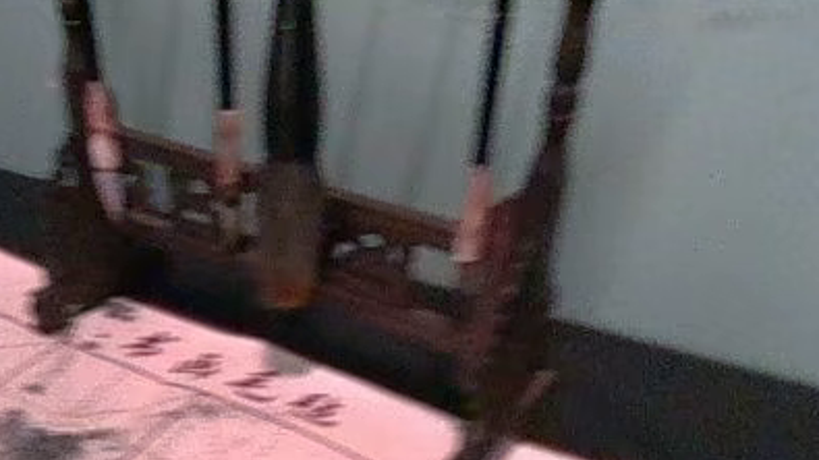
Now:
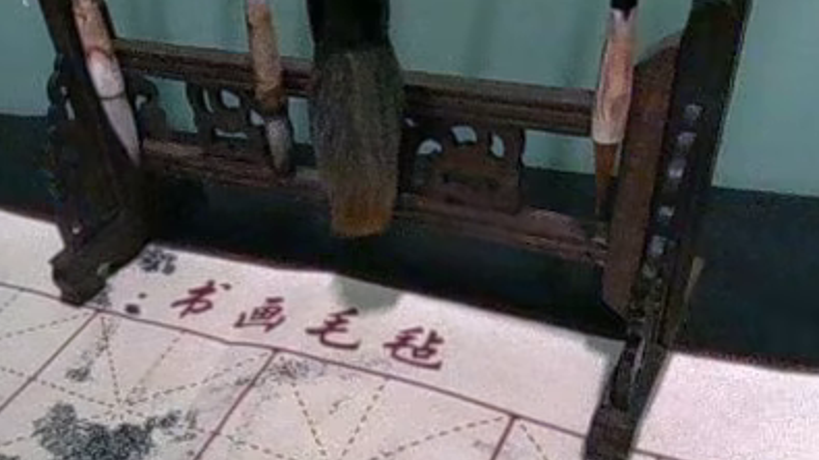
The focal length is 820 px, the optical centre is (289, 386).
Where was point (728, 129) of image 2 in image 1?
[595, 279]
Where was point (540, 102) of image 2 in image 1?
[425, 225]
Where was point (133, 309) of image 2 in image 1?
[90, 345]
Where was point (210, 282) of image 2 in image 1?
[158, 334]
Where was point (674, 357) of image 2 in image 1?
[509, 443]
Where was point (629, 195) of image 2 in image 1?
[480, 305]
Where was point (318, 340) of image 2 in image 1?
[238, 391]
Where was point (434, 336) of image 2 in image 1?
[331, 402]
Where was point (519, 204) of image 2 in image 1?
[409, 302]
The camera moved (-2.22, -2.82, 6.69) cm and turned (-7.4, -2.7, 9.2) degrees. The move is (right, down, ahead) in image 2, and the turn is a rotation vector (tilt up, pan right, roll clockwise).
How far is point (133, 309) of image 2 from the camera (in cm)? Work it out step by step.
In image 1: (90, 345)
Lens distortion: small
Corrected for the turn = (90, 345) rotated by (7.4, 2.7, -9.2) degrees = (116, 269)
Shift in y = 269 - 309 = -40 px
Pixels from centre = 269 - 386 = -117 px
Depth = (focal length · move down - pixels from centre · move ahead) / shift = (820 · (-2.82) - (-117) · 6.69) / (-40) = (-2312.4 - (-782.73)) / (-40) = -1529.67 / (-40) = 38.2 cm
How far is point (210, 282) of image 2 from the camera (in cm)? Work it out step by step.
In image 1: (158, 334)
Lens distortion: small
Corrected for the turn = (158, 334) rotated by (7.4, 2.7, -9.2) degrees = (180, 246)
Shift in y = 246 - 282 = -36 px
Pixels from centre = 246 - 386 = -140 px
Depth = (focal length · move down - pixels from centre · move ahead) / shift = (820 · (-2.82) - (-140) · 6.69) / (-36) = (-2312.4 - (-936.6)) / (-36) = -1375.8 / (-36) = 38.2 cm
